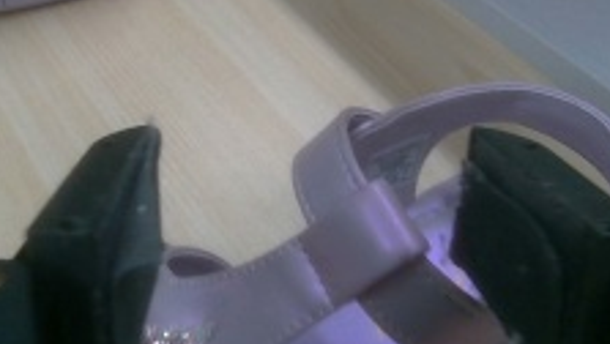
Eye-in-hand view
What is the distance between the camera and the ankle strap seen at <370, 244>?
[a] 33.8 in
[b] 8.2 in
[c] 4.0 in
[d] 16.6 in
[c] 4.0 in
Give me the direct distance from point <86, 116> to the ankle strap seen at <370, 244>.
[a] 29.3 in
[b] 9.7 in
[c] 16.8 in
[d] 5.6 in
[d] 5.6 in
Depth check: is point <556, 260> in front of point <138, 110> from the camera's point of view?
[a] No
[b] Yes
[b] Yes
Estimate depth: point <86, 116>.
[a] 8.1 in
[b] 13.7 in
[a] 8.1 in
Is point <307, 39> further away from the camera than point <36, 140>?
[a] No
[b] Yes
[b] Yes
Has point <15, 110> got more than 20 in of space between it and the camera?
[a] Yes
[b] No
[b] No
